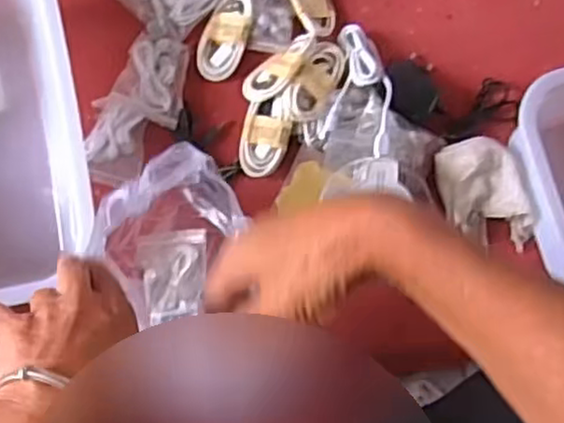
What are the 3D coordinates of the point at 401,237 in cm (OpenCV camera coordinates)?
(5.2, 1.2, 31.4)

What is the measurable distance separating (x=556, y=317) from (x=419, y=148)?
0.348m

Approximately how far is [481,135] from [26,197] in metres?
0.401

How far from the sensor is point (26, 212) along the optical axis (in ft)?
1.822

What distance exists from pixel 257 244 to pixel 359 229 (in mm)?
57

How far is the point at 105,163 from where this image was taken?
57.3 cm

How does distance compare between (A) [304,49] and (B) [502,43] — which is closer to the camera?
(A) [304,49]

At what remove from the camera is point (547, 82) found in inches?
23.29

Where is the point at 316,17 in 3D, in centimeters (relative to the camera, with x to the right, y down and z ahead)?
(2.8, -17.3, 63.5)

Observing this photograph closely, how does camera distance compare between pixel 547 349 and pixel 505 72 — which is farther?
pixel 505 72

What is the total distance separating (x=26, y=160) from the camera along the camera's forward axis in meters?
0.568

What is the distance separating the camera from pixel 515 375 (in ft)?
1.004

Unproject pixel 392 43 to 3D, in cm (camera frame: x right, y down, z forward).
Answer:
(10.0, -15.5, 67.0)

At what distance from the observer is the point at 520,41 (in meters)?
0.683

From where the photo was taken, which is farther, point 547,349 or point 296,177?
point 296,177

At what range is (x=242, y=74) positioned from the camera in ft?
2.017

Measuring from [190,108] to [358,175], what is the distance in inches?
6.18

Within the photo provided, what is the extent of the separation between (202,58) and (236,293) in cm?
30.4

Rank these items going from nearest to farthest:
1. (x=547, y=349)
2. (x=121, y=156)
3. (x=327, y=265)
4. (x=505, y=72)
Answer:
(x=547, y=349) < (x=327, y=265) < (x=121, y=156) < (x=505, y=72)

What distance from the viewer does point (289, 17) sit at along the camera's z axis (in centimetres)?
62.7

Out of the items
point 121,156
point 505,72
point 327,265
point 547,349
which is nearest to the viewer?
point 547,349

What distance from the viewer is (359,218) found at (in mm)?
320

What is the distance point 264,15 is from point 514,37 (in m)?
0.239
